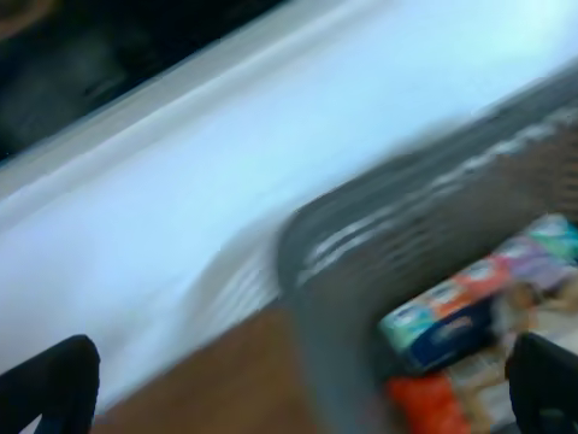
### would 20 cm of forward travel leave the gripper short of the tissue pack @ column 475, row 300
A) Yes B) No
A)

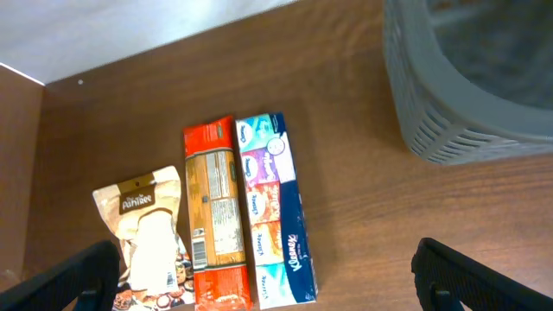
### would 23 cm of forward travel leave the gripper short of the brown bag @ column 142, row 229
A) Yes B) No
A)

